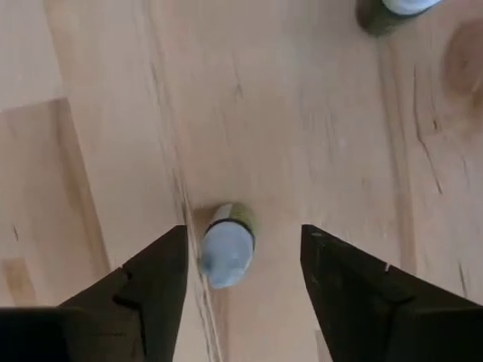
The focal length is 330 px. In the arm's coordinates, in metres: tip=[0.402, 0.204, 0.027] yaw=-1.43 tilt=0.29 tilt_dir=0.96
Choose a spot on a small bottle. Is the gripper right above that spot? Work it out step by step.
Small bottle: at (227, 241)
Going straight down, the gripper lands at: (249, 233)
Error right in the picture: about -0.006 m
Error up in the picture: about -0.001 m
Picture right, in the arm's axes = (cos(yaw), sin(yaw)) = (cos(-1.43), sin(-1.43)) = (0.140, -0.990)
Picture up, in the arm's axes = (-sin(yaw), cos(yaw)) = (0.990, 0.140)
Move = error right * picture right + error up * picture up = -0.006 * (0.140, -0.990) + (-0.001) * (0.990, 0.140) = (-0.002, 0.006) m
New position = tip + move = (0.402, 0.204) + (-0.002, 0.006) = (0.400, 0.210) m
Length of the move = sqrt((-0.002)^2 + 0.006^2) = 0.006 m
Lined up (within 0.02 m)? 0.006 < 0.02, so yes
